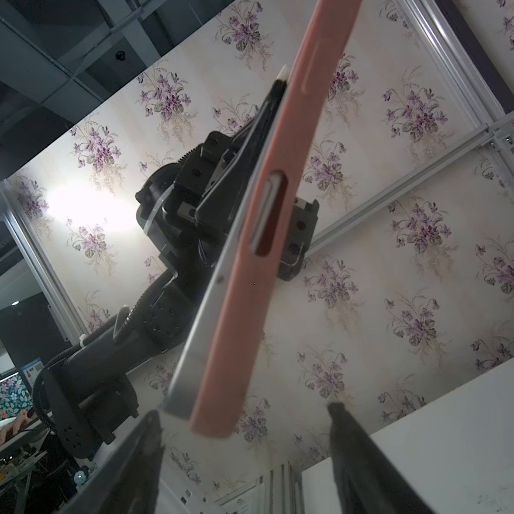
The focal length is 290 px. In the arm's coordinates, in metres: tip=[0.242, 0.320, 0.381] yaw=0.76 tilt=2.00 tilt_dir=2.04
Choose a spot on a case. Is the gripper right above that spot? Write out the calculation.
Case: at (248, 291)
Where the gripper would land: below the image
Error right in the image: about 0.023 m
Error up in the image: about -0.026 m, after correcting for the viewing angle (in raw pixels, the point is above the landing spot)
Image right, in the arm's axes = (cos(yaw), sin(yaw)) = (cos(0.76), sin(0.76)) = (0.725, 0.689)
Image up, in the arm's axes = (-sin(yaw), cos(yaw)) = (-0.689, 0.725)
Move = error right * image right + error up * image up = 0.023 * (0.725, 0.689) + (-0.026) * (-0.689, 0.725) = (0.035, -0.003) m
Target = tip + move = (0.242, 0.320) + (0.035, -0.003) = (0.277, 0.317) m
Length of the move = sqrt(0.035^2 + (-0.003)^2) = 0.035 m
Lined up (within 0.02 m)? 0.035 >= 0.02, so no
